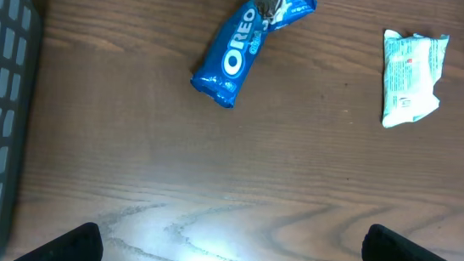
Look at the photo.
What is the depth value of the blue Oreo pack at (281, 8), in metres? Tell me briefly.
Depth: 0.318 m.
Can you tell me how I should move the hand, sideways, vertically and forward or back, to get to the packet at (414, 53), in metres? Tell me briefly.
About 0.256 m right, 0.015 m up and 0.327 m forward.
As the gripper's camera sees it, which way, up or down, to aim at the blue Oreo pack at (281, 8)? Tell me briefly.
Up.
